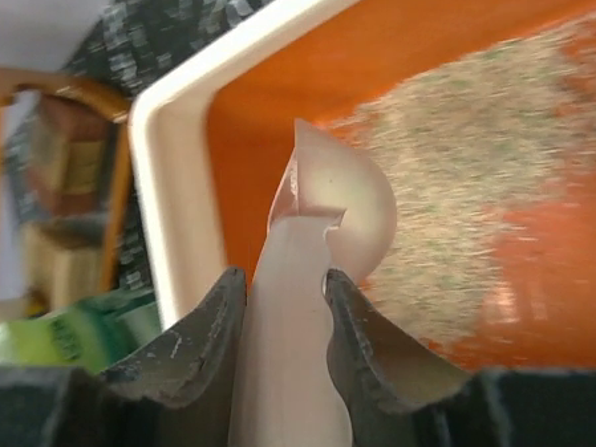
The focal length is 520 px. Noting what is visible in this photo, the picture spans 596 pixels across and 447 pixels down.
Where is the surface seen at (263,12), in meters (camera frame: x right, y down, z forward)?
(-0.016, -0.100, 0.244)

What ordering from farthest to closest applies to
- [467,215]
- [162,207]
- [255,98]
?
[255,98] → [467,215] → [162,207]

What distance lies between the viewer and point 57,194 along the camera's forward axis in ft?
2.186

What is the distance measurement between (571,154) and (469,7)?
0.105 m

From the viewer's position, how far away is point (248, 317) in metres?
0.136

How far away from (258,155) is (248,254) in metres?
0.077

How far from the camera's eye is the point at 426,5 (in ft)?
0.929

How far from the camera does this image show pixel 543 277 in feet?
1.054

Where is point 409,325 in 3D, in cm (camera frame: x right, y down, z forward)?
(8.3, 7.6, 38.9)

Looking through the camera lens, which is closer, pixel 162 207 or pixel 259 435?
pixel 259 435

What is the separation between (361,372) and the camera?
80 mm

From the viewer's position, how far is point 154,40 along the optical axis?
0.610 m

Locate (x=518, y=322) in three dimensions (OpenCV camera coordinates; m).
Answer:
(0.142, 0.064, 0.335)

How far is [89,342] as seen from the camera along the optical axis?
499 millimetres

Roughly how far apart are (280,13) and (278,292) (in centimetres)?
14.9

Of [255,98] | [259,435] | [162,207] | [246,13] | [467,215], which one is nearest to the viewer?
[259,435]

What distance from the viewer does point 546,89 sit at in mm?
309

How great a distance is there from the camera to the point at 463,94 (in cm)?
34.4

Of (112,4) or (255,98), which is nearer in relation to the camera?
(255,98)

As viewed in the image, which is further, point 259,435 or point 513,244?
point 513,244

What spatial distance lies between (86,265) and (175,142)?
426mm

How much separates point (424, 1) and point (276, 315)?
0.705 ft

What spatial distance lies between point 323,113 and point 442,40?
118mm
